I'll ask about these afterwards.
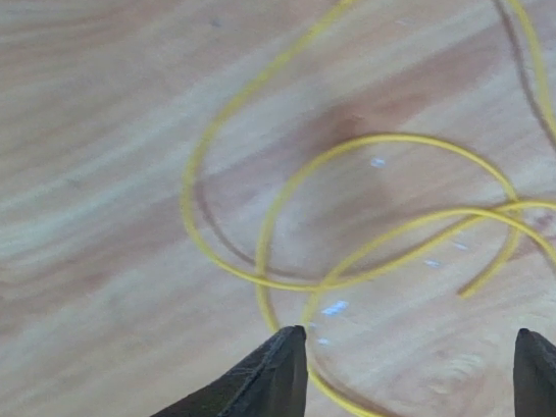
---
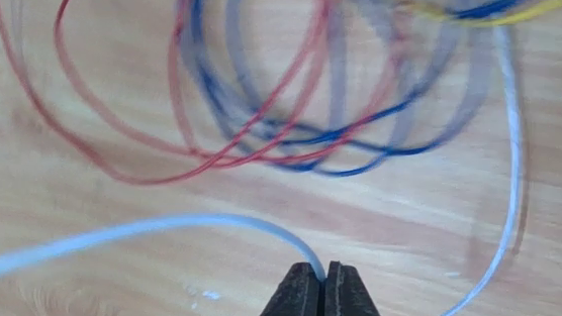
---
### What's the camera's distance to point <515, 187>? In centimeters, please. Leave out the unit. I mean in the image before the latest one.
21

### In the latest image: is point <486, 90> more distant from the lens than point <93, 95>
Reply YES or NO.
NO

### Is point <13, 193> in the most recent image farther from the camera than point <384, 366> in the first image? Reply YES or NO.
YES

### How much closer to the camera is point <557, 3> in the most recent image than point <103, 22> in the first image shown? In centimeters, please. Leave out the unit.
3

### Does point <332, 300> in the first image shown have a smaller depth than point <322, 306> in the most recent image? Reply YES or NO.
NO

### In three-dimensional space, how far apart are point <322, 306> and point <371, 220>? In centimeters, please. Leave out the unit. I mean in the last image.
13

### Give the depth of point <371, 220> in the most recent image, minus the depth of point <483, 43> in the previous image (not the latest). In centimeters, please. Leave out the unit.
3

